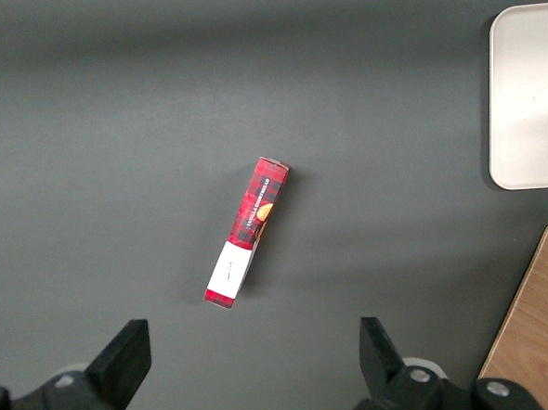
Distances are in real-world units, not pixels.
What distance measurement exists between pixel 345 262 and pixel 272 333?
0.164 metres

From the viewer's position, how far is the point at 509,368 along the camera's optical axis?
532mm

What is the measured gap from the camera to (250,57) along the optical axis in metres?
0.528

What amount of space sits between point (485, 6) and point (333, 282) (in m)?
0.457

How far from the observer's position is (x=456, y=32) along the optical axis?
0.510 m

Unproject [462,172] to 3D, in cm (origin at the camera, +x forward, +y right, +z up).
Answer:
(53.5, 28.2, 4.8)

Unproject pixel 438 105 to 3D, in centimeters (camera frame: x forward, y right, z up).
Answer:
(52.5, 24.2, 14.7)

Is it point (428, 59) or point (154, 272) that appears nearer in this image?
point (428, 59)

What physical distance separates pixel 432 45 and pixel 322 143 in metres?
0.209

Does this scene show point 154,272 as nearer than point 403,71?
No

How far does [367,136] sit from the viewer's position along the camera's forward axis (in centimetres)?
53.4

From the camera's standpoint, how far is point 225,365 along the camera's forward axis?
59.3 centimetres

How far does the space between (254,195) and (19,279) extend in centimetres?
42.5

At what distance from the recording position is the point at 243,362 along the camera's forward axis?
59.1 centimetres

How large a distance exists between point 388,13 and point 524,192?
1.095ft

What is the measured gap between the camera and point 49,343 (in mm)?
601

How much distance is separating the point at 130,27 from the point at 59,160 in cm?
22.9

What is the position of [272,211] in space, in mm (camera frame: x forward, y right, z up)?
(555, -2, -9)

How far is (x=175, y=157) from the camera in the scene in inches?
21.69

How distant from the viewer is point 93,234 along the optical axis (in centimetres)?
57.2

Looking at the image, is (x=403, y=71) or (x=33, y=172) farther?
(x=33, y=172)
